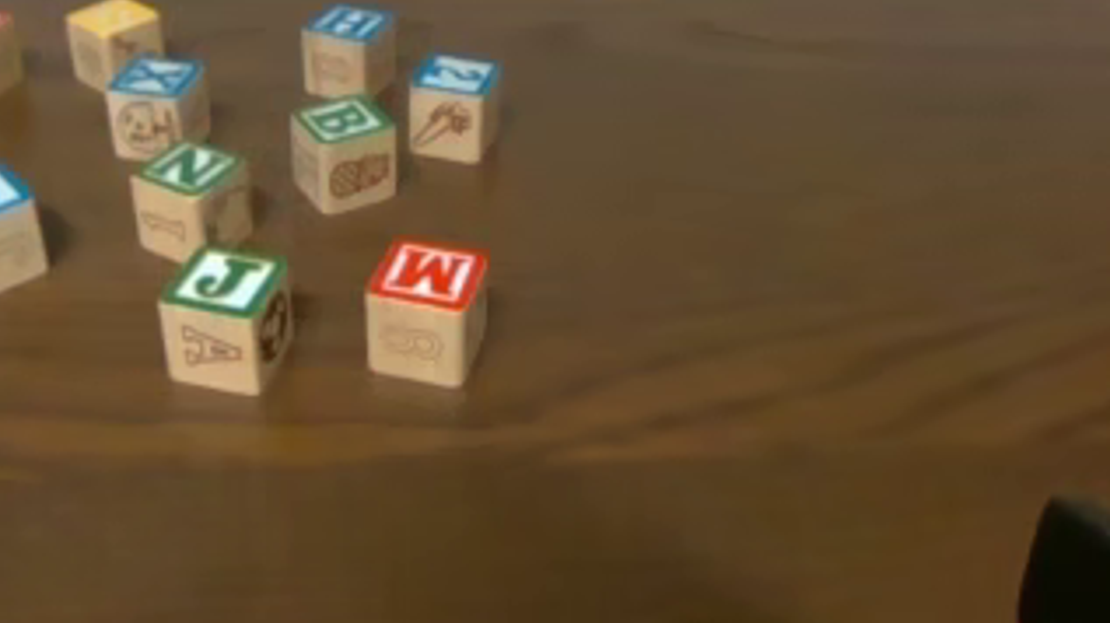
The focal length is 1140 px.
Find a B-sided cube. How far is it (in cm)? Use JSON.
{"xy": [229, 302], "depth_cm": 32.7}
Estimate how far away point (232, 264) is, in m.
0.34
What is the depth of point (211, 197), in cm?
38.1
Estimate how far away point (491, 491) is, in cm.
30.8
